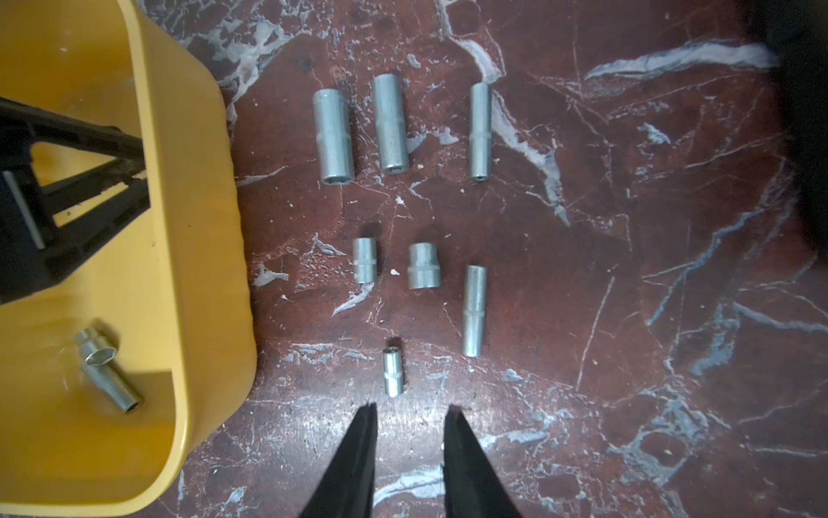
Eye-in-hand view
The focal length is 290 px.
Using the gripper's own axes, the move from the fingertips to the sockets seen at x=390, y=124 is 1.1 cm left, 7.6 cm up and 11.1 cm forward.
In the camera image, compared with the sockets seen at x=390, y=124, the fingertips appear lower.
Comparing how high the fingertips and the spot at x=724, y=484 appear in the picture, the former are higher.
